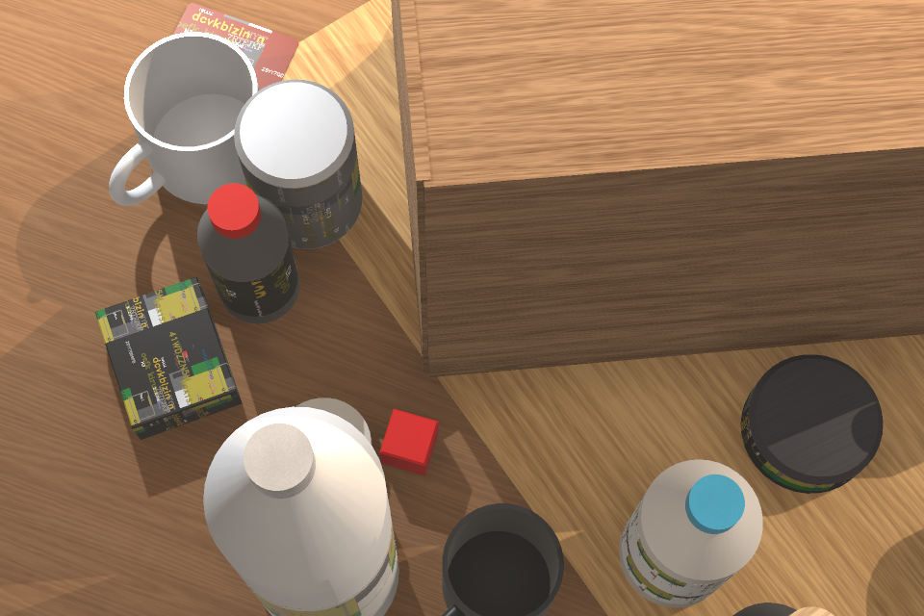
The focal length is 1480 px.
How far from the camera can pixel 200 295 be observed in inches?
37.95

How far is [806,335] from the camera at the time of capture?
96.8 centimetres

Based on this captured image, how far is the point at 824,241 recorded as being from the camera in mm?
804

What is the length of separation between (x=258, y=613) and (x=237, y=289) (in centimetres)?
20.3

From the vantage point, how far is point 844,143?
2.283ft

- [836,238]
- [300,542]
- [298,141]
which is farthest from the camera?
[298,141]

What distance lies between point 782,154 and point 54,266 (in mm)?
525

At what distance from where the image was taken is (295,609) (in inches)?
30.64

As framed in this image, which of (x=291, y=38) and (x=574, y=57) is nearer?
(x=574, y=57)

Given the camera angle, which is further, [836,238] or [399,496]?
[399,496]

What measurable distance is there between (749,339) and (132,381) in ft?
1.304

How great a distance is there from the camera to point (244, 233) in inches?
34.43

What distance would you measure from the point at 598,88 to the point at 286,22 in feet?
1.376

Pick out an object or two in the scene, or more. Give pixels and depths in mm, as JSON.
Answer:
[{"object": "can", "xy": [302, 159], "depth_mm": 906}, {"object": "bottle", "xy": [248, 254], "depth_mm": 891}]

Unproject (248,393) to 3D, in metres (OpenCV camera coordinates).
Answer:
(-0.140, 0.056, 0.973)

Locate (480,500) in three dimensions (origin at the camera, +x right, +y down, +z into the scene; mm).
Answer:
(12, 124, 951)

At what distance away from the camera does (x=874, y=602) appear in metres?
0.932

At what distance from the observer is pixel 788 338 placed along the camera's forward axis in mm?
970
